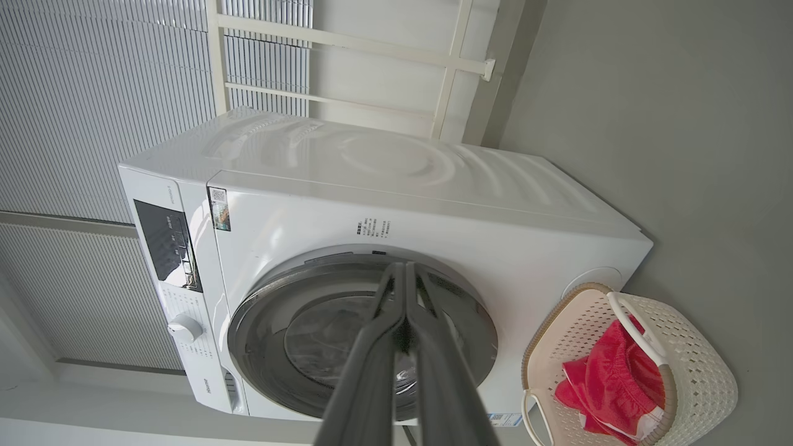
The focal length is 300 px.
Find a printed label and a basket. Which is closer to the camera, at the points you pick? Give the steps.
Printed label: at (219, 205), depth ≈ 43.6 cm
Basket: at (700, 388), depth ≈ 34.1 cm
Depths: 34.1 < 43.6
Closer to the camera: basket
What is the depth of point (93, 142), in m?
1.41
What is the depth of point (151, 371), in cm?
217.1
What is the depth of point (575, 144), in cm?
76.9
